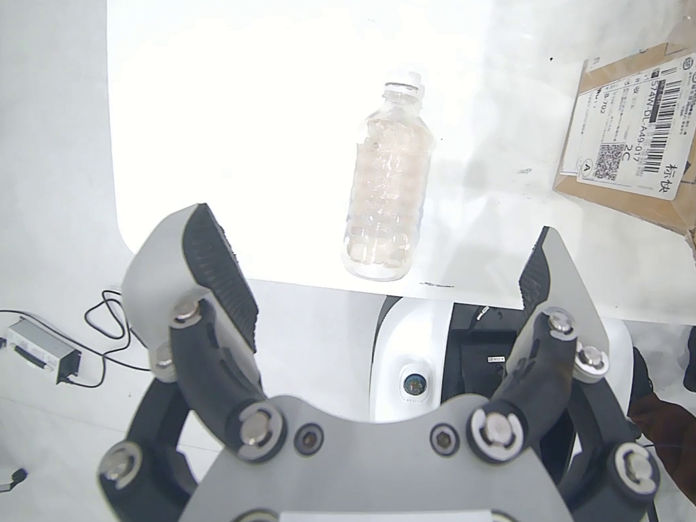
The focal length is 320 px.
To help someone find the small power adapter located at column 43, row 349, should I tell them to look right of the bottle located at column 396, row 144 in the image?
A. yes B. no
B
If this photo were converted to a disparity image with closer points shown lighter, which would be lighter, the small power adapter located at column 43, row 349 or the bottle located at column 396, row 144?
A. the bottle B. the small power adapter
A
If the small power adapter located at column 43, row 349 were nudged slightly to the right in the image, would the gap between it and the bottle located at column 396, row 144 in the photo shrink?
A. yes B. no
A
